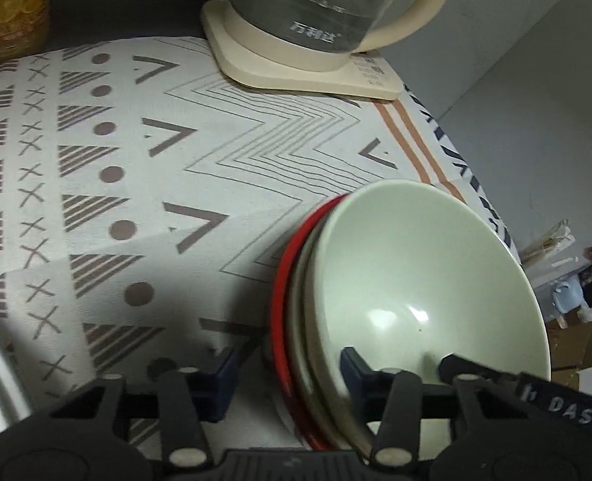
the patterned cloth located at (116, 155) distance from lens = 8.7 inches
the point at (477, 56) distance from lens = 27.6 inches
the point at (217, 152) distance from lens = 10.0 inches
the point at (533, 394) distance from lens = 4.3 inches
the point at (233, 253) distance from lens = 8.8 inches
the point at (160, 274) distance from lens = 7.8 inches
